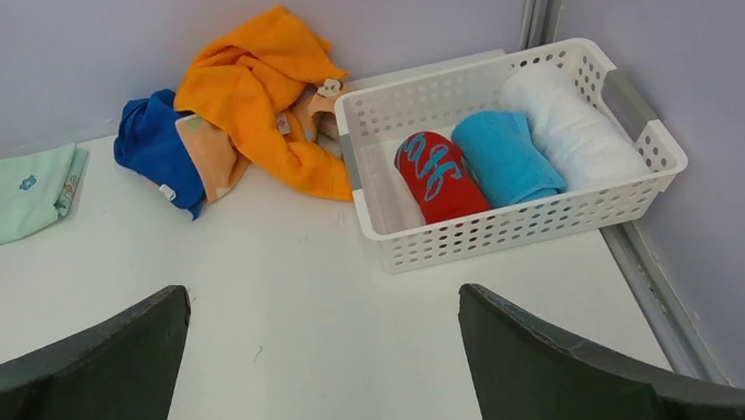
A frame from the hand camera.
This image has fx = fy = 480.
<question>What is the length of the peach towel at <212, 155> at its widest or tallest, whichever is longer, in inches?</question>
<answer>3.8</answer>
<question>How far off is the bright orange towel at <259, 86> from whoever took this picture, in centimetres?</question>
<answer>60.1</answer>
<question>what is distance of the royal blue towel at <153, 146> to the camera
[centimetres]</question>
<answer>61.0</answer>
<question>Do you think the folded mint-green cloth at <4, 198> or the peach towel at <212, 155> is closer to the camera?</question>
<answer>peach towel</answer>
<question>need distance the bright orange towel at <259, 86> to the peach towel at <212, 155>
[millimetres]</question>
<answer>107</answer>
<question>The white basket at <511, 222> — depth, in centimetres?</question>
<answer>45.4</answer>
